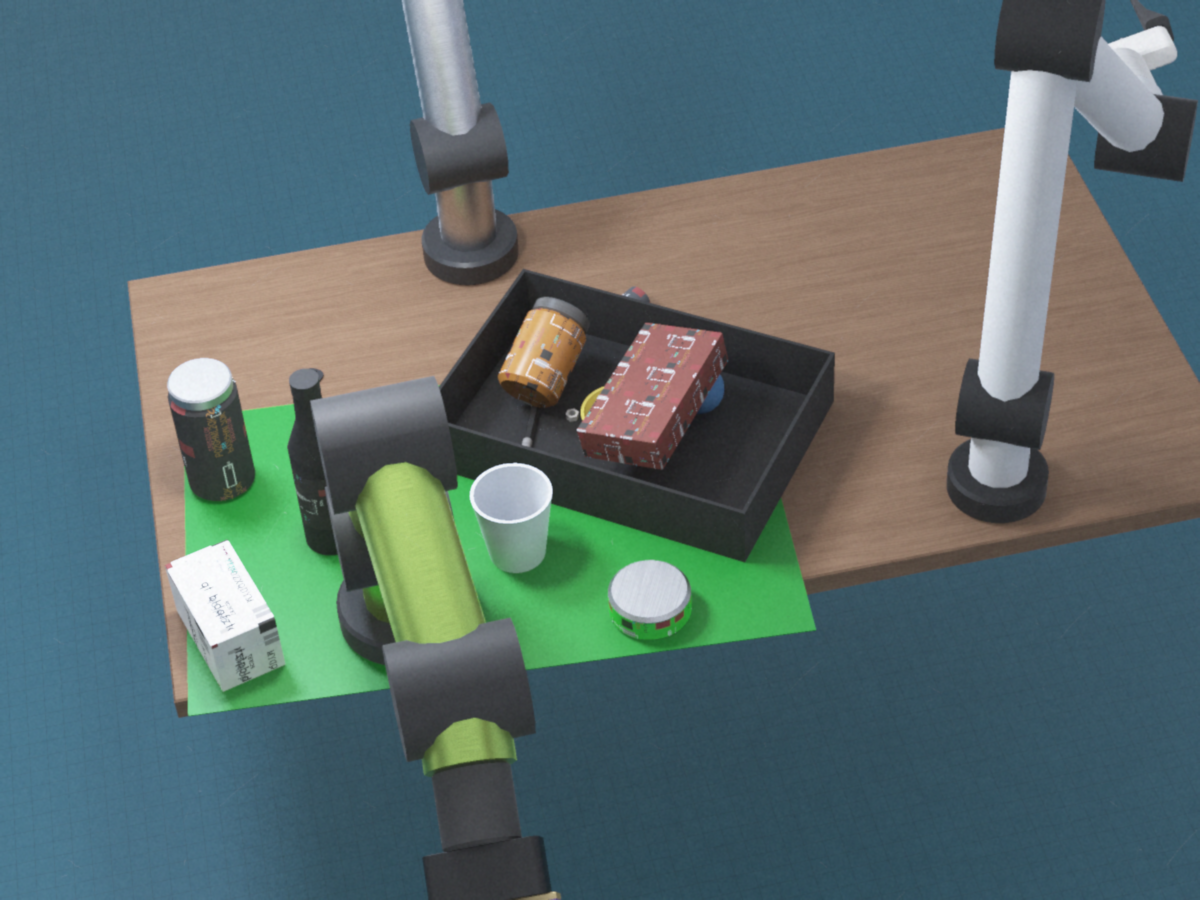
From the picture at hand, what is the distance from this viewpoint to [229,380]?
98.20 inches

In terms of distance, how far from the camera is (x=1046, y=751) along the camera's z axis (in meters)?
3.08

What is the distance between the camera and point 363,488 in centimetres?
213.9

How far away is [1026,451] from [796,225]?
0.52 meters

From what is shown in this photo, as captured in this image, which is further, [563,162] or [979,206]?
[563,162]

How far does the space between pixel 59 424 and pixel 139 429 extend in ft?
0.41

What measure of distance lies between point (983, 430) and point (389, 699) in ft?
3.54

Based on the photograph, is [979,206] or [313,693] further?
[979,206]

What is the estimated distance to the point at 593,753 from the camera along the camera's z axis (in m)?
3.11

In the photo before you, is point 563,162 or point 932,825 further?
point 563,162

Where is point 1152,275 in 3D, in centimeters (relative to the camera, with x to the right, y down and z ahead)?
(86.4, -27.3, 371.5)

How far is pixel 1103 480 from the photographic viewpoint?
8.343 ft

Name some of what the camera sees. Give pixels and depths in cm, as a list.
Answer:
- can (649,600): 240.7 cm
- jar (210,429): 250.0 cm

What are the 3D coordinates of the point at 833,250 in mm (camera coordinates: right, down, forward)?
(278, -238, 2828)

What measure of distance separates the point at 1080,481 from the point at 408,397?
79.7 cm

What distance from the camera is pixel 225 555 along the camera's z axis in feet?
7.97

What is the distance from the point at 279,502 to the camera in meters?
2.58

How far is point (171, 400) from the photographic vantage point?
2501 millimetres
